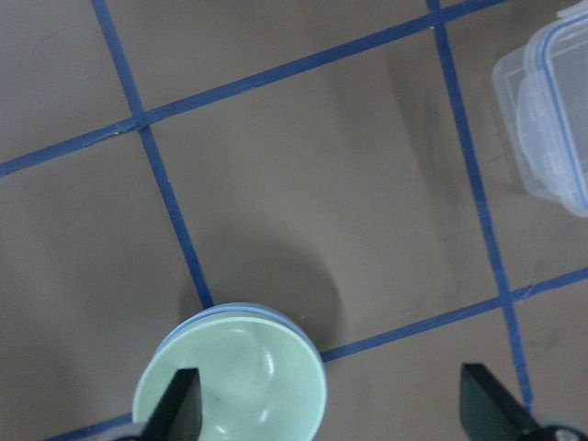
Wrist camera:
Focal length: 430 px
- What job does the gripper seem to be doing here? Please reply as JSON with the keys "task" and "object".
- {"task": "reaching for or handling a round vessel", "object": "pale green cup or bowl"}
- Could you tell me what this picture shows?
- A gripper's dark fingers are over a tiled surface with blue lines, with a pale green, blue-edged round cup or bowl near them and a clear plastic container off to the right.
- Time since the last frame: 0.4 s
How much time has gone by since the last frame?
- 0.4 s
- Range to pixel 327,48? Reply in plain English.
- The depth of pixel 327,48 is 32.8 cm.
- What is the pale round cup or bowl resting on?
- It is resting on a tiled surface.
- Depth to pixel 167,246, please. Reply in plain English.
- The image puts pixel 167,246 at a depth of 35.2 cm.
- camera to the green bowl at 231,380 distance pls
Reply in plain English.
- From where the picture was taken, the green bowl at 231,380 is about 35.5 cm away.
